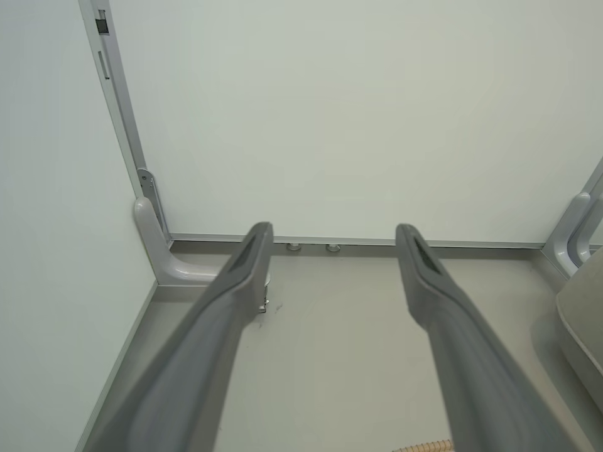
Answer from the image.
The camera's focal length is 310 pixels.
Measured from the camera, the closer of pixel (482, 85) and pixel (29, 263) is pixel (29, 263).
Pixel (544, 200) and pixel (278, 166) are 606 mm apart.
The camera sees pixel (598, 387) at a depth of 443 mm.
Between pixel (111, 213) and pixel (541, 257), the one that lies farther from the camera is pixel (541, 257).
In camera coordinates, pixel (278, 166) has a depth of 597 mm.
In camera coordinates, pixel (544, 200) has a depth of 653 mm.
